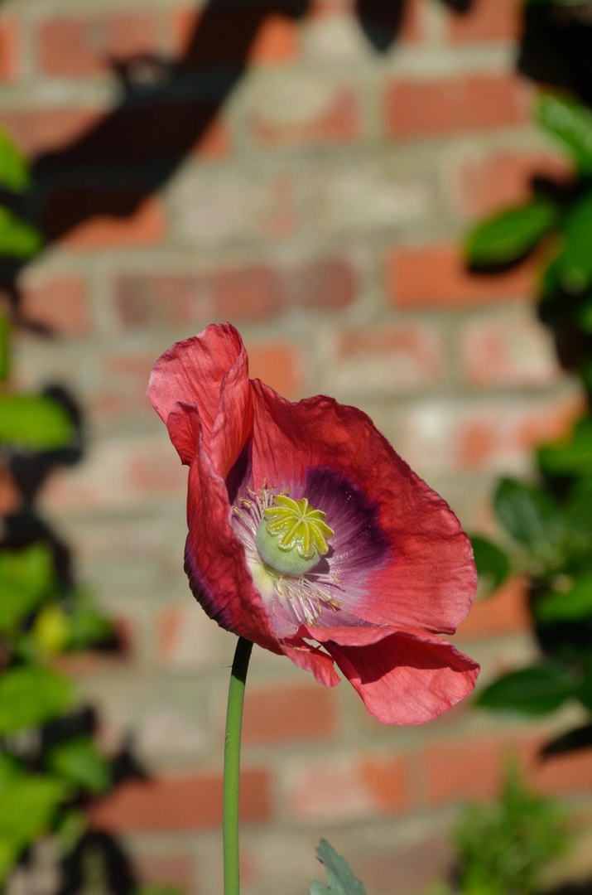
**How long is the green leaf at (531,690), as best you can tell?**
around 0.07 m

**Which is closer to where the photo was taken from, the green leaf at (531,690) or the red brick at (232,293)?**
the green leaf

**Is the breadth of the green leaf at (531,690) smaller than 0.02 m? Return a boolean.**
false

**What depth would a depth sensor at the camera report for the weathered brick at (181,802)?**
around 1.40 m

